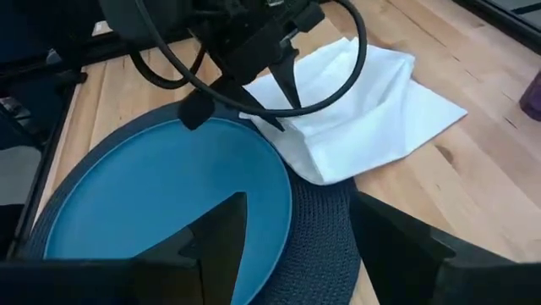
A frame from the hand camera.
1. How far must the arm move sideways so the gripper is aligned with the blue plate at <170, 173>, in mm? No need to be exact.
139 millimeters to the left.
2. How much approach distance remains between the fingertips and the blue plate at <170, 173>, in mm? No need to be exact.
About 219 millimeters.
